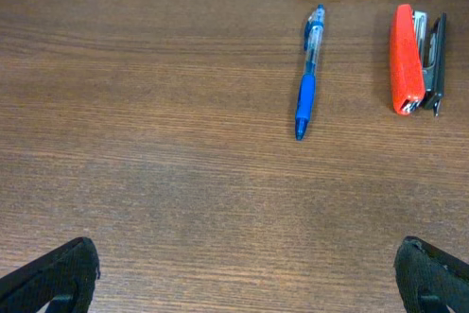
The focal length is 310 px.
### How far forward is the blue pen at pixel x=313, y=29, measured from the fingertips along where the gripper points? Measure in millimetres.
213 mm.

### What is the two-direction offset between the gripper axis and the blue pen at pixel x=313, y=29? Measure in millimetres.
Right by 55 mm, up by 44 mm.

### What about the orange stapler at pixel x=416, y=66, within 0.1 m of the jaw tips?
No.

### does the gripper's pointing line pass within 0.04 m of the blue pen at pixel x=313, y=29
No.

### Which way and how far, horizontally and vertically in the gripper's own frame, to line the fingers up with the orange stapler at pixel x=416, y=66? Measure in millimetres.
Right by 124 mm, up by 24 mm.

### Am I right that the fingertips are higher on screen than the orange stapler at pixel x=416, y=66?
No.

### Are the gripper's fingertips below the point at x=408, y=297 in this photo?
No.

